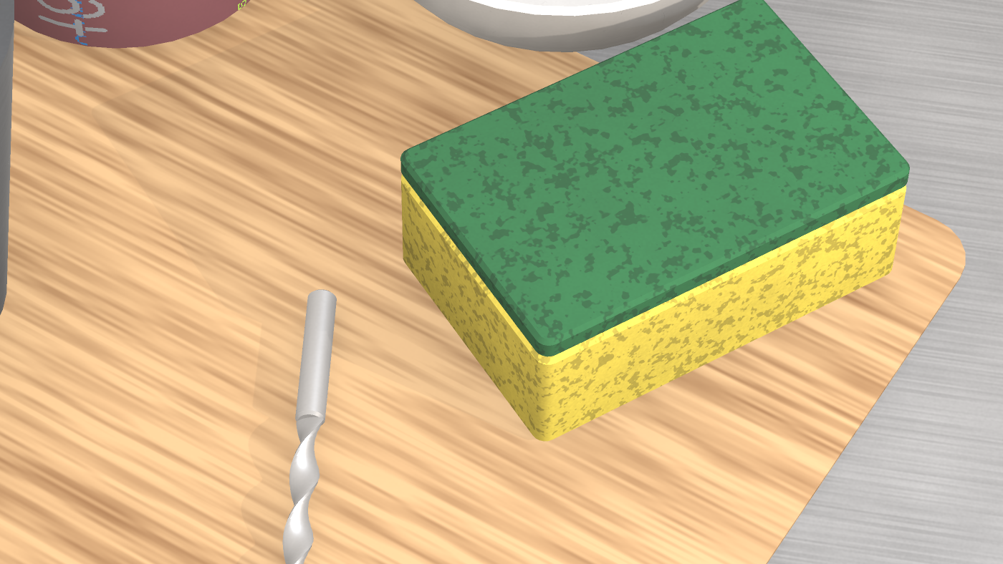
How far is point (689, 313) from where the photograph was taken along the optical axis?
0.69 metres

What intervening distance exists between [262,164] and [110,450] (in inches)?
3.52

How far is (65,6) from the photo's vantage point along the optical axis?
75.8 cm

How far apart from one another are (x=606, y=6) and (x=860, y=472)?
12.6 centimetres

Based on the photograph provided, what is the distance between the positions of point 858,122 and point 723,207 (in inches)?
1.61

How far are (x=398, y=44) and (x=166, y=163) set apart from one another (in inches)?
2.67

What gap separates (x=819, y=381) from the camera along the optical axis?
71.5 centimetres

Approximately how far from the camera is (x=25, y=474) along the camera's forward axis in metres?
0.70

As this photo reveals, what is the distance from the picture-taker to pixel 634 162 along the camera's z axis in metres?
0.70

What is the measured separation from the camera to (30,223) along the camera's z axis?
0.74 m

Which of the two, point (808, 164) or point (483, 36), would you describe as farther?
point (483, 36)

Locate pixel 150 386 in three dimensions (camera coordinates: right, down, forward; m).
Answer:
(-0.080, 0.024, 0.712)

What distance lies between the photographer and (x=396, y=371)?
71.5cm

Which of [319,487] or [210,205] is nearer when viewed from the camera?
[319,487]

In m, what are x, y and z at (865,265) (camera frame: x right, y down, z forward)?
(0.085, -0.004, 0.723)

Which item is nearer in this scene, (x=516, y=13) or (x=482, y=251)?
(x=482, y=251)

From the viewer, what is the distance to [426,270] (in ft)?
2.36
